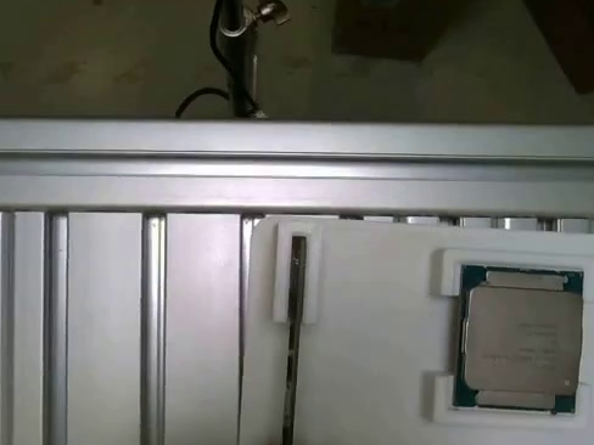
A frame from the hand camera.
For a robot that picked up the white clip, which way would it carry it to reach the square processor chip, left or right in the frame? Right.
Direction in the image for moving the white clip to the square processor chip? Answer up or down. Down.
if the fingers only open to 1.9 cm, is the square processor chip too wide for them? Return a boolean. True
